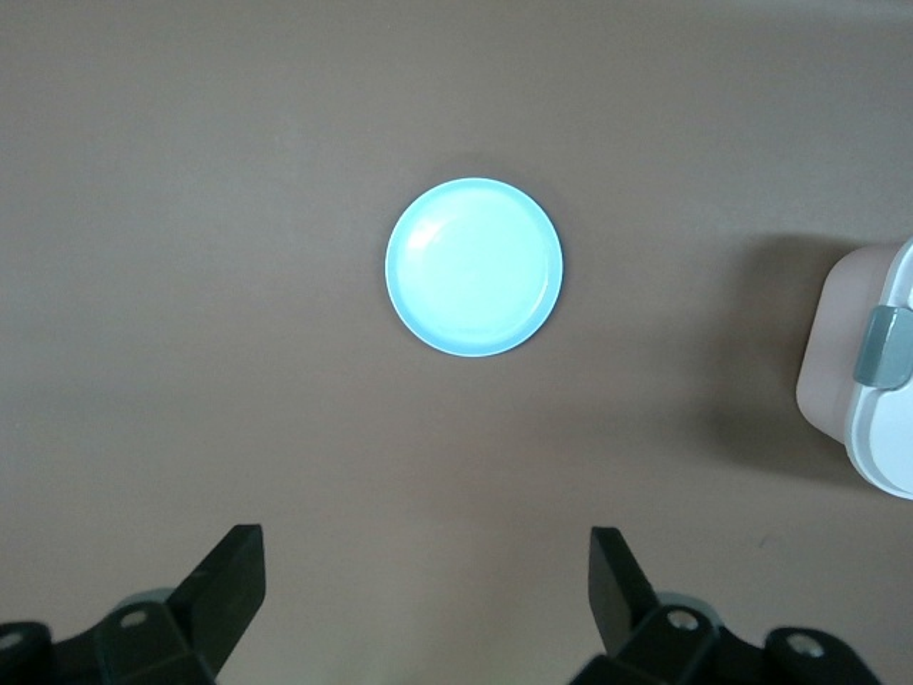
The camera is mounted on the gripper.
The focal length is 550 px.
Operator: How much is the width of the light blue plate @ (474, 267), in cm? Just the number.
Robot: 18.5
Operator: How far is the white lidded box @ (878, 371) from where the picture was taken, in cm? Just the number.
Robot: 43.4
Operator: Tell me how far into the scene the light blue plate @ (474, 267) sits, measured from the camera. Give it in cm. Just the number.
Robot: 59.1
